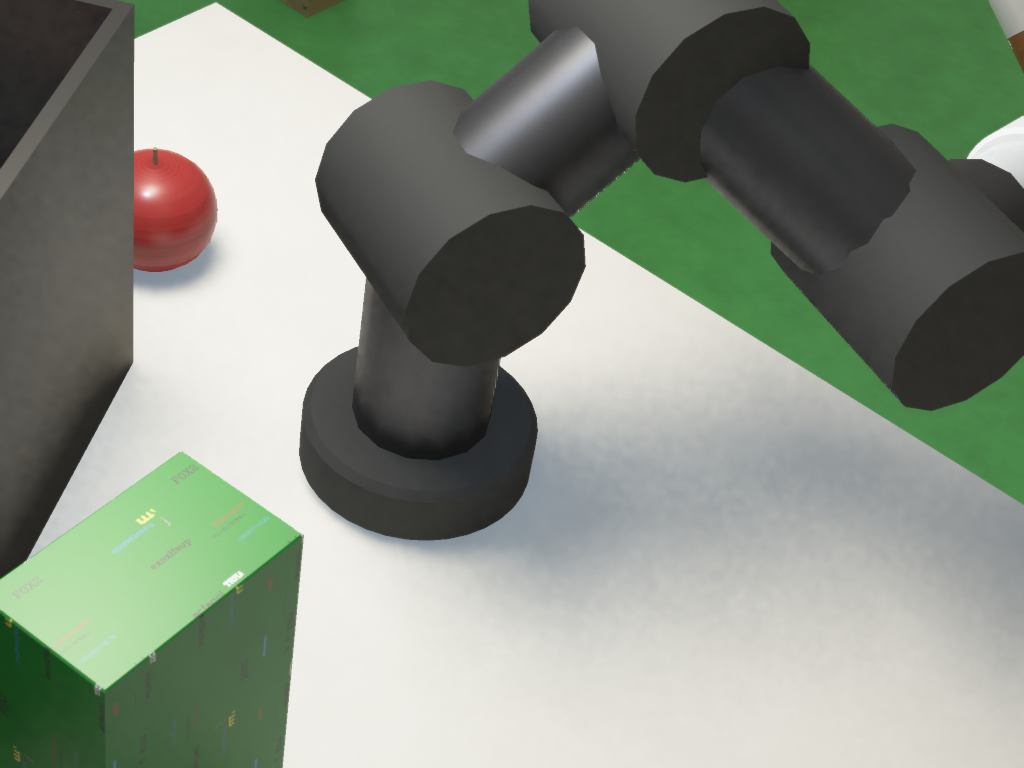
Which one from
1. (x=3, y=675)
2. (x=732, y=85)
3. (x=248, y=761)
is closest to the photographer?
(x=3, y=675)

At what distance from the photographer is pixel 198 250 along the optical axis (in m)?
1.056

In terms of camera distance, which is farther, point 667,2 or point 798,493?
point 798,493

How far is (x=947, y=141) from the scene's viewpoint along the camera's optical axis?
2.762m

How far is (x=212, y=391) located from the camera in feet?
3.310

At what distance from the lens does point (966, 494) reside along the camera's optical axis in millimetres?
1029

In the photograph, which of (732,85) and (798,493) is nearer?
(732,85)

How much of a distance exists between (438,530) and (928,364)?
0.825 ft

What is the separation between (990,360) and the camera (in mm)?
878

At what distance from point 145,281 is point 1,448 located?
0.822 ft

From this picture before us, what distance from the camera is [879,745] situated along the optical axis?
2.940ft

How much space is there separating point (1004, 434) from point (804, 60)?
1.542m

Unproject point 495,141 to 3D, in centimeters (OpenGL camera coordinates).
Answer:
(-0.7, 10.7, -85.1)

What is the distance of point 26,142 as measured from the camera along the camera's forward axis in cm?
78.4

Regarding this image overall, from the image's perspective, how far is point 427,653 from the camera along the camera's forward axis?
900 millimetres

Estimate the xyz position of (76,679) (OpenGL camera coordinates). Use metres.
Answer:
(-0.148, -0.101, -0.655)

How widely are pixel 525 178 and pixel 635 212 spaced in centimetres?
169.8

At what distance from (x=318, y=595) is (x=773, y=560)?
23.2 centimetres

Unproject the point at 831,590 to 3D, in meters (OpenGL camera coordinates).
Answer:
(0.160, -0.104, -0.964)

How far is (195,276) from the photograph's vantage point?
3.526ft

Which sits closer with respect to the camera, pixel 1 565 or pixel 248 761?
pixel 248 761

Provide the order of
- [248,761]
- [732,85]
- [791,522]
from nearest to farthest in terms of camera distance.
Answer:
[248,761] → [732,85] → [791,522]

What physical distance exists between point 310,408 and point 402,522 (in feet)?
0.249
